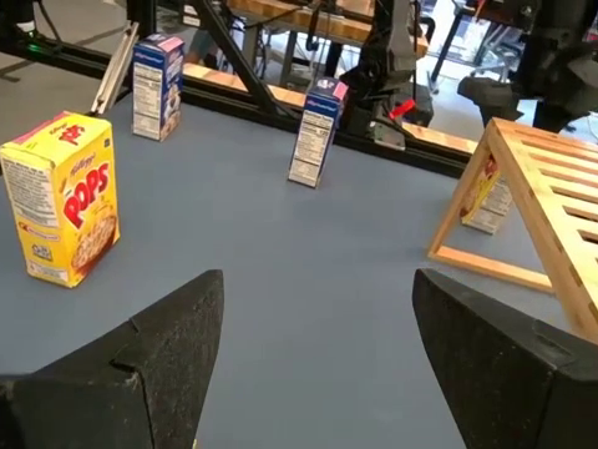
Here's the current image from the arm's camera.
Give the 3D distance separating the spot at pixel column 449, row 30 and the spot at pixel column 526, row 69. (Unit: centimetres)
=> 329.0cm
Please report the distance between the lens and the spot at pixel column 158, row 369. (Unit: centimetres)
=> 6.5cm
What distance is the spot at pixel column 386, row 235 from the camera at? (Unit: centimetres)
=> 48.0cm
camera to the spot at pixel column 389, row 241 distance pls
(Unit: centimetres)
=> 47.2cm
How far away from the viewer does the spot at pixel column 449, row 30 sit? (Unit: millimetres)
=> 3273mm
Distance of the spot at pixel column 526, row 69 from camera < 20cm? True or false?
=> False
